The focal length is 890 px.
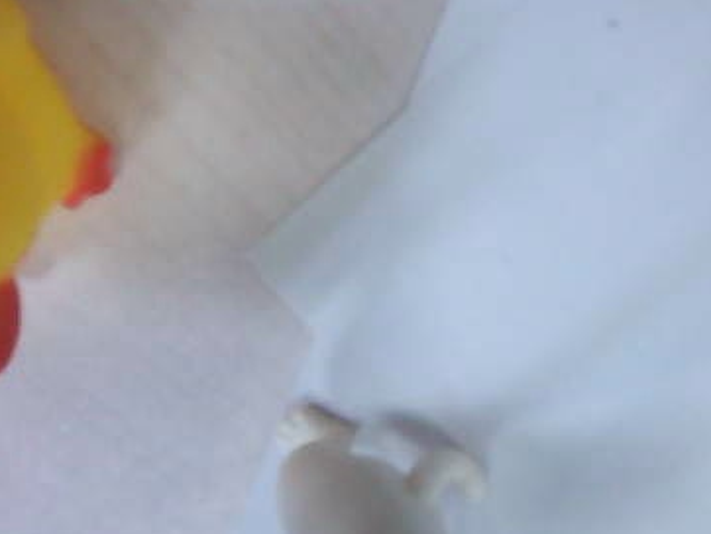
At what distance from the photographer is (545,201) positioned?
11.0cm

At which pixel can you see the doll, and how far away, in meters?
(360, 517), 0.110 meters

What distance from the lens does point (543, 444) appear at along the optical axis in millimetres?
119

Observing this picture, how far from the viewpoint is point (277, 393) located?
0.123m

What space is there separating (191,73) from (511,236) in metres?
0.045

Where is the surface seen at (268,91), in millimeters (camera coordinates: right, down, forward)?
(-11, -22, 111)

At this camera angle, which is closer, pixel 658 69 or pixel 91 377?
pixel 658 69

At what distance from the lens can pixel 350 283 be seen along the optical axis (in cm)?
11.7

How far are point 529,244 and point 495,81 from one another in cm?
2.1

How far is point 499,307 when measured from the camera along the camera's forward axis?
11.5 centimetres

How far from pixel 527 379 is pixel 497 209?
0.077ft

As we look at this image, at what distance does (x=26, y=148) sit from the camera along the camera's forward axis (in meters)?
0.092

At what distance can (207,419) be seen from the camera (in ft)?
0.413

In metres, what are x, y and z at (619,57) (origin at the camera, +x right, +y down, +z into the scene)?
(0.031, -0.025, 0.103)

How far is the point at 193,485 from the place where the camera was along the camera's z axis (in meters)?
0.129

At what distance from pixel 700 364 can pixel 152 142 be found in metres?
0.076
